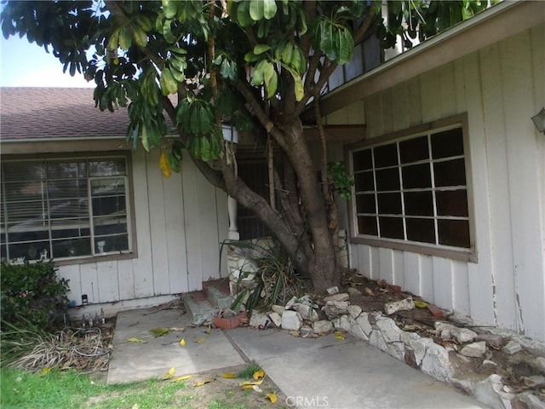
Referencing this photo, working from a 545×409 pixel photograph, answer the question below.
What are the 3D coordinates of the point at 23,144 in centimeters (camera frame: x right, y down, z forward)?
(-322, -78, 544)

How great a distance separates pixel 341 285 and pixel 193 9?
3.66 metres

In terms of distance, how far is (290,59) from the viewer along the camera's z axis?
141 inches

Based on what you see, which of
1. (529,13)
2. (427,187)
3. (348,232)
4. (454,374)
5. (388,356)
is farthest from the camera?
(348,232)

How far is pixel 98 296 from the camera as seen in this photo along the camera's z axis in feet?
20.4

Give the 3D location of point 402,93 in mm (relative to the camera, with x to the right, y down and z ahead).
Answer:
(1546, -1323, 5012)

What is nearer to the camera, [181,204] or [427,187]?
[427,187]

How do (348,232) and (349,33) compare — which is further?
(348,232)

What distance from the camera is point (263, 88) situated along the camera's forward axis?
525 cm

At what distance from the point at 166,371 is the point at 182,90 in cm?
270

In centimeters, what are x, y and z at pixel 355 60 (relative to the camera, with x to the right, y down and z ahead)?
(118, -203, 596)

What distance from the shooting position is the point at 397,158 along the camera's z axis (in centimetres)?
524

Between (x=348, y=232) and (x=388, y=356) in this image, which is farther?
(x=348, y=232)

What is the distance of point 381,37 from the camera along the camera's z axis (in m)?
4.84

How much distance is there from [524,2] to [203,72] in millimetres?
3310

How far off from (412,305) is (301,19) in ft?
10.3

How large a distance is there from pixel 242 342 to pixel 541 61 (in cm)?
383

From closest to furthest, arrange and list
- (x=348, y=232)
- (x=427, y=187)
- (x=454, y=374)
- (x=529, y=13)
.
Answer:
(x=529, y=13) → (x=454, y=374) → (x=427, y=187) → (x=348, y=232)

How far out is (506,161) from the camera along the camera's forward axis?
3678 mm

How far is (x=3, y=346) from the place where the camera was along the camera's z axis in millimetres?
4336

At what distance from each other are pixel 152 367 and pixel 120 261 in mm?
2607

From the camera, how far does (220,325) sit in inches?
206

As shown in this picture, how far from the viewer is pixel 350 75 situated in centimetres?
610
